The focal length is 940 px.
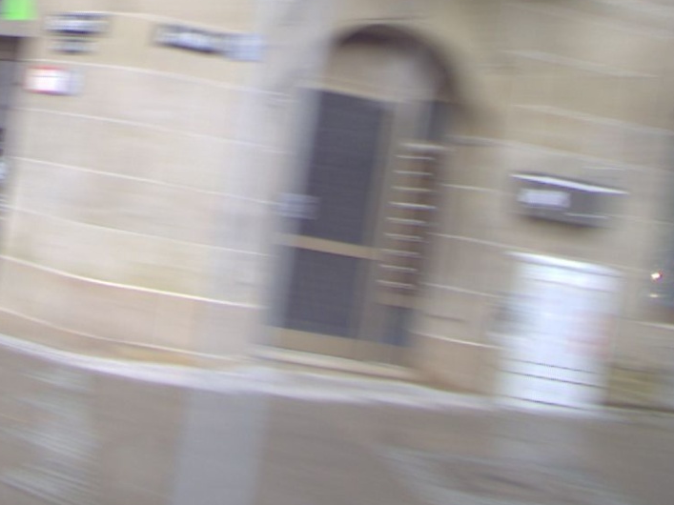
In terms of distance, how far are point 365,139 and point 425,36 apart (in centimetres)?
91

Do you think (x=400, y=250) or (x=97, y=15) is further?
(x=400, y=250)

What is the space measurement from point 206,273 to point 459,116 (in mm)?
2378

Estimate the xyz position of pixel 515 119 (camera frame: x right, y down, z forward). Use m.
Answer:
(1.37, -1.01, 7.51)

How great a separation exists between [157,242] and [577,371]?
3272mm

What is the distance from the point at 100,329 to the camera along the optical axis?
6.82 meters

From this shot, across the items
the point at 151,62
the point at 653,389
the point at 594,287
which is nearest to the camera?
the point at 151,62

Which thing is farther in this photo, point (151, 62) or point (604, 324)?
point (604, 324)

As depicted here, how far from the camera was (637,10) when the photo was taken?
7671 mm

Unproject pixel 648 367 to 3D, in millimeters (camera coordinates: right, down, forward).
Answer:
(2453, 864, 7950)

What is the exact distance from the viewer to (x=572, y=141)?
7.65 metres

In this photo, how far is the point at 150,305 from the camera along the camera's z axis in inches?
271

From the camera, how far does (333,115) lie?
7.47m

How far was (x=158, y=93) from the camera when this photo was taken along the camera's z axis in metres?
6.76

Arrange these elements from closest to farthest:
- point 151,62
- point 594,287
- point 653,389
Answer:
point 151,62 → point 594,287 → point 653,389

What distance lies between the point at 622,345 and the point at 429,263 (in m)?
1.63

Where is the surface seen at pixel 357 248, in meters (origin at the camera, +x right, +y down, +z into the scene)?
(0.16, -0.03, 7.66)

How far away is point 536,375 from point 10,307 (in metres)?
4.05

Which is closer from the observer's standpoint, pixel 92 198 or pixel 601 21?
pixel 92 198

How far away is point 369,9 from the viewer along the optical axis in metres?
7.11

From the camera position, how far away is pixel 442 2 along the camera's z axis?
728 centimetres

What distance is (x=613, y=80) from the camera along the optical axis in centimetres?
766

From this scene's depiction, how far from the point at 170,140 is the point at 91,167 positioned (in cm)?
63
